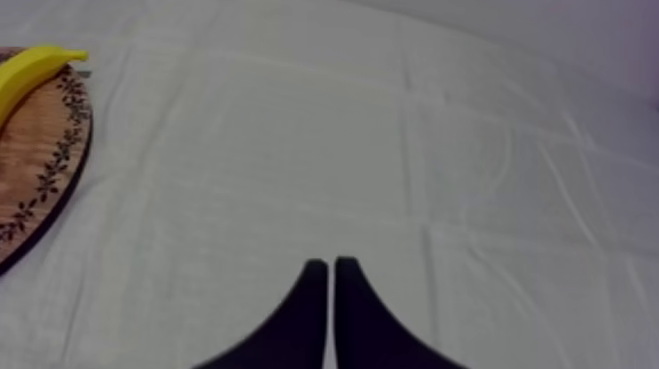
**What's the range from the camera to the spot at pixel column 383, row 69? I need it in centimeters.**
49.6cm.

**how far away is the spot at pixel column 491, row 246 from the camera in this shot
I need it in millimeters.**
350mm.

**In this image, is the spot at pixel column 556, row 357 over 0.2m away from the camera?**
Yes.

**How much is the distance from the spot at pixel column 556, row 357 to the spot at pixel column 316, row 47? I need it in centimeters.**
40.8cm.

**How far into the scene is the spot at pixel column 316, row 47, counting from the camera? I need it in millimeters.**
502mm.

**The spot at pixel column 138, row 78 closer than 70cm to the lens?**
Yes.

